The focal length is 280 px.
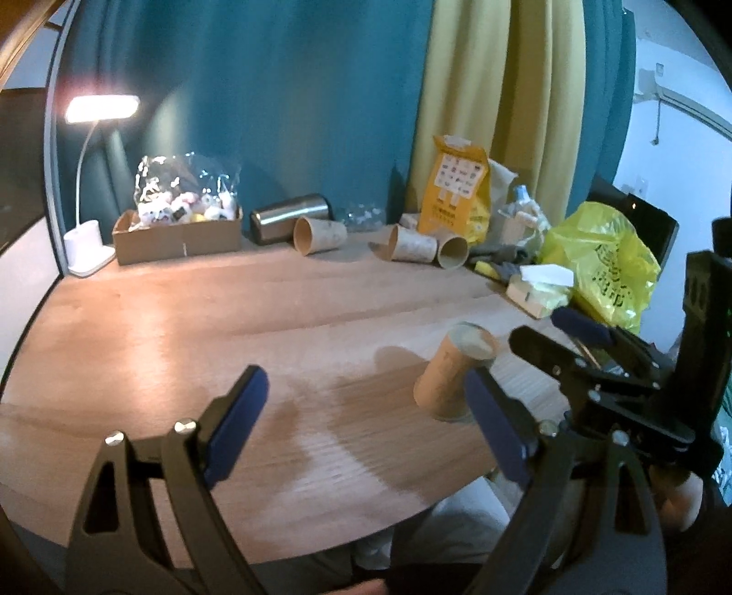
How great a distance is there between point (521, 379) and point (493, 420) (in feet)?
0.934

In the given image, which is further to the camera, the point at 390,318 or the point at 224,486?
the point at 390,318

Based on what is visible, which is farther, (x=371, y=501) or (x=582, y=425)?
(x=371, y=501)

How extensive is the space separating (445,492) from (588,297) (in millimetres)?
464

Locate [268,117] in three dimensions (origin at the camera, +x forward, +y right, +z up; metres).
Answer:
(0.456, -0.193, 0.361)

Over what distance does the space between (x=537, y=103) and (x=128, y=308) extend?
99.7 centimetres

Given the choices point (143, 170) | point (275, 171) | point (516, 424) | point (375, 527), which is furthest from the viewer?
point (275, 171)

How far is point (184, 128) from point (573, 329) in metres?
0.650

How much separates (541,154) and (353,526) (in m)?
0.876

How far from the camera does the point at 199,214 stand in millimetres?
426

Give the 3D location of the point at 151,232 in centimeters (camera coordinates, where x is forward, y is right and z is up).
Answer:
(36.7, -36.1, 11.2)

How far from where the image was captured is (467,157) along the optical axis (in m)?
0.509

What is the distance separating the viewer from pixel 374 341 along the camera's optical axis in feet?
1.113

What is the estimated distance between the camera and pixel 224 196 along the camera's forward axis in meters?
0.472

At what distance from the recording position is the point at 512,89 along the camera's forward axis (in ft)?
1.849

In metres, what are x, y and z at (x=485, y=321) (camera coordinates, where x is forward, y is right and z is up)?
(0.412, 0.189, -0.036)

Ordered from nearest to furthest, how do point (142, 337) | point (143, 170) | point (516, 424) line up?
point (516, 424) < point (142, 337) < point (143, 170)

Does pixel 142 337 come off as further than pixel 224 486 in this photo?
Yes

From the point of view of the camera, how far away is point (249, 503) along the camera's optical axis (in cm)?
15.5

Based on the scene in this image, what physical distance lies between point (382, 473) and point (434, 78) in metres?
0.781

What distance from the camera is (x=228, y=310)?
13.29 inches

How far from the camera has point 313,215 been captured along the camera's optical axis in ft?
1.758

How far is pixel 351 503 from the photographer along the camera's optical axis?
0.173 metres
